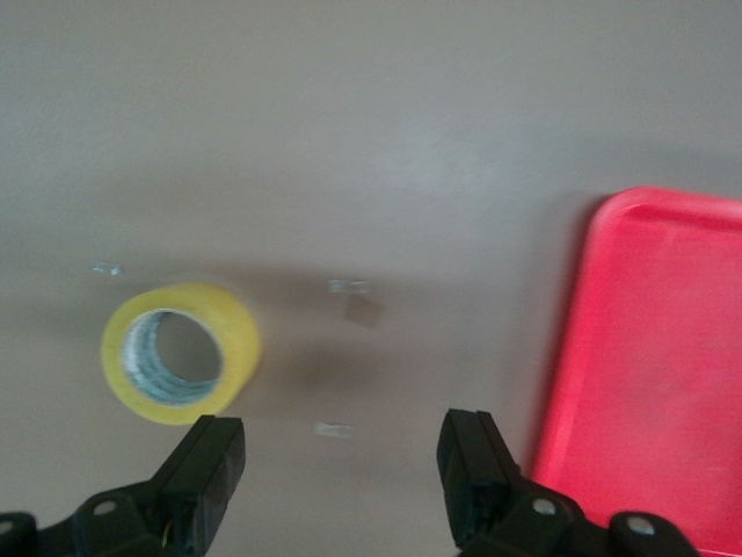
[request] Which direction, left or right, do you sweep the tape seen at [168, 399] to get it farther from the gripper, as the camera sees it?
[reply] Left
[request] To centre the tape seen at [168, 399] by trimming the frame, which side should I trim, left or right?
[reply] Right
